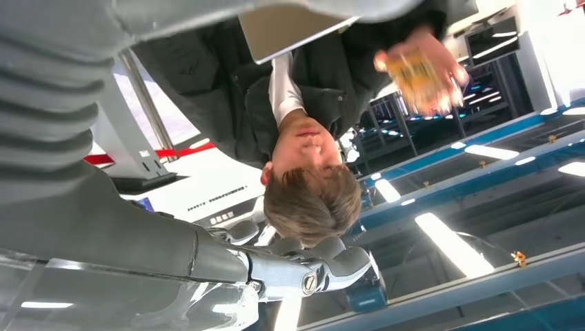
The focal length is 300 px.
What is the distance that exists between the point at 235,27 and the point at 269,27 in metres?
0.353

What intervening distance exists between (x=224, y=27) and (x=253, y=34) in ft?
1.150

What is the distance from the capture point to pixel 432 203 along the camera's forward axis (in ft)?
12.276

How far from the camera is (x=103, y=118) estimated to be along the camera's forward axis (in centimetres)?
119.7

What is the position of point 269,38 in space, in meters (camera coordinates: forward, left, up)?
(0.251, 0.019, 0.111)

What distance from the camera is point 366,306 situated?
2066 millimetres

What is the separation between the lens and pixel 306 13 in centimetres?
24.8

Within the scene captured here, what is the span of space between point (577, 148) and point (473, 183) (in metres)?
1.150

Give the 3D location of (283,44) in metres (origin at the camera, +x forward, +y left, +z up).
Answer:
(0.246, 0.007, 0.104)

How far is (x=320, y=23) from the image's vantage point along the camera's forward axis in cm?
24.2

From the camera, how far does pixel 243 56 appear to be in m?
0.572

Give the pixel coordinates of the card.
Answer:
(417, 78)

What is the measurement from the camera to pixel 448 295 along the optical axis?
84.30 inches

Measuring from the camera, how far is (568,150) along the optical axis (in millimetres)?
3414

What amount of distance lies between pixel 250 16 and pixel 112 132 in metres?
1.177
